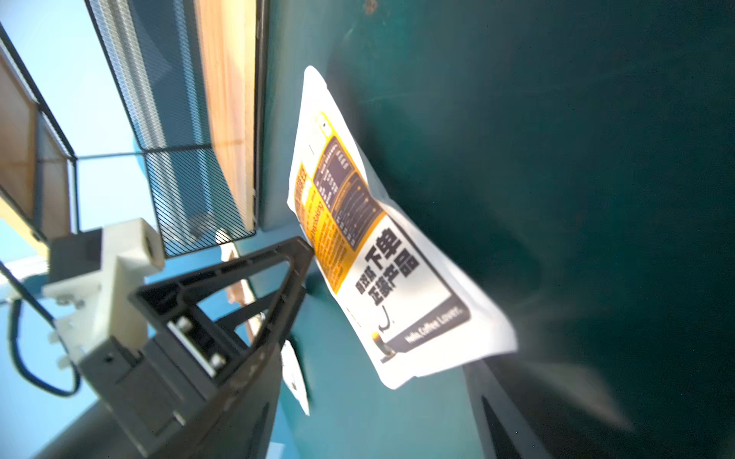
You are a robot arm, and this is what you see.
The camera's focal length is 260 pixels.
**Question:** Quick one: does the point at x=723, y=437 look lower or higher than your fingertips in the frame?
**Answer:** lower

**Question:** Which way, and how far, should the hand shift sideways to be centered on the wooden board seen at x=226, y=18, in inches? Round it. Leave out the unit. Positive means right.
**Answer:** -4

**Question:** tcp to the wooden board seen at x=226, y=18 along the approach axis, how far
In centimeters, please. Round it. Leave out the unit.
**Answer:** 17

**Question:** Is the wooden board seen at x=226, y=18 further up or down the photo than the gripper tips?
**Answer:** up

